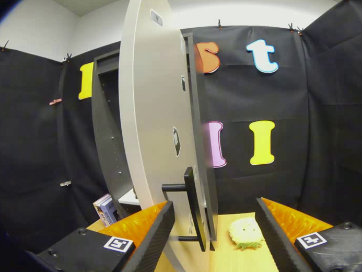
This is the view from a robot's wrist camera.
[INFO] greater camera distance (the surface at [68, 129], the shoe cabinet @ [109, 134]): the surface at [68, 129]
[INFO] camera proximity the surface at [218, 242] vs the surface at [68, 111]: the surface at [218, 242]
[INFO] camera range to the surface at [350, 149]: 51.6 centimetres
